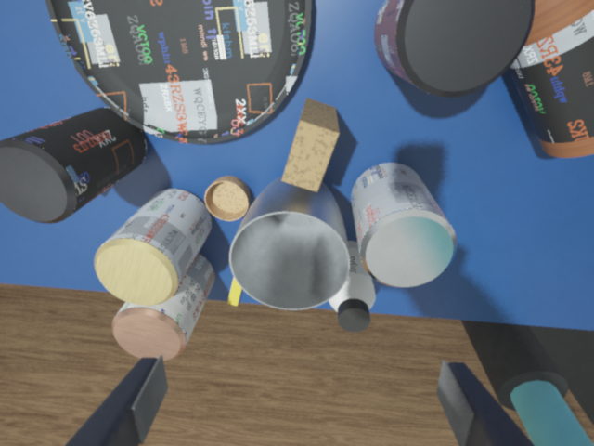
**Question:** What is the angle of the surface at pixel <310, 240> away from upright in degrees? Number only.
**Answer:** 12

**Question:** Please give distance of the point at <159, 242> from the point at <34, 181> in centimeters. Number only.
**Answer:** 9.6

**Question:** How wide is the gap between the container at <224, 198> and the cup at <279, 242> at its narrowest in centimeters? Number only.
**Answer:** 1.4

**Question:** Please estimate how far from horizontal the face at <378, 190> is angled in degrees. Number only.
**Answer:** 90

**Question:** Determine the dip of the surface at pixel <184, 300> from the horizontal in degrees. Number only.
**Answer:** 90

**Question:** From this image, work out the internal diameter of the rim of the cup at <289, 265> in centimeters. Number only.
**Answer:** 9.1

